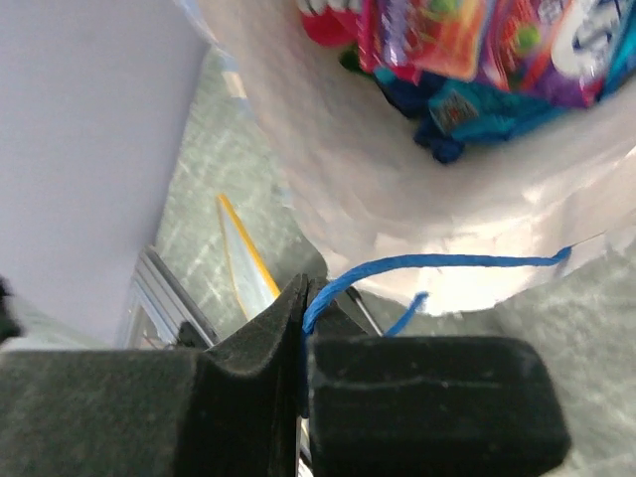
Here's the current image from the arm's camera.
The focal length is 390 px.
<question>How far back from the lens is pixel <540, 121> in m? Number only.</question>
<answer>0.239</answer>
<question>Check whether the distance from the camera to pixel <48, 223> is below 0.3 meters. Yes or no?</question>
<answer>no</answer>
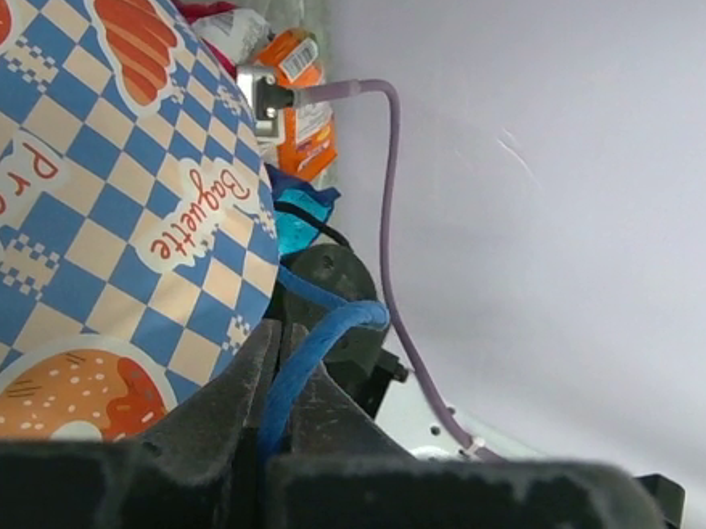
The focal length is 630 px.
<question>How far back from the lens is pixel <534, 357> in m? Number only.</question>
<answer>0.823</answer>
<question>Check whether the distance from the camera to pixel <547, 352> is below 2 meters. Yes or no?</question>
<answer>yes</answer>
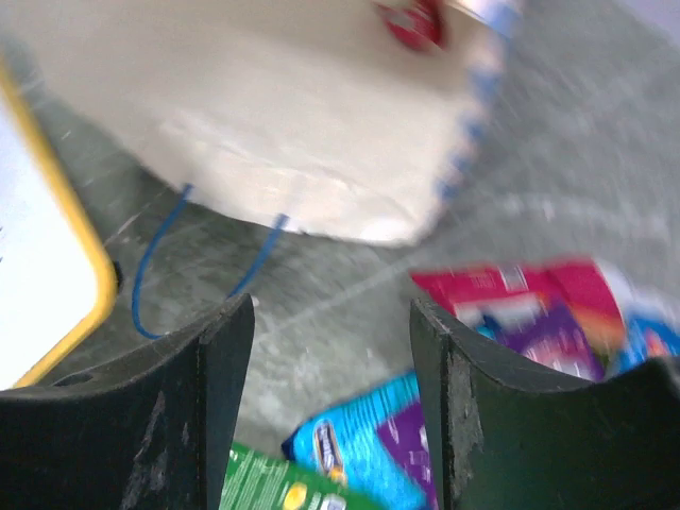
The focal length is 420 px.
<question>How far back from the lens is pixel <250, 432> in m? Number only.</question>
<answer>0.298</answer>
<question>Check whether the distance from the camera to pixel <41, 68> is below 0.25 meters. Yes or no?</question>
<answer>no</answer>
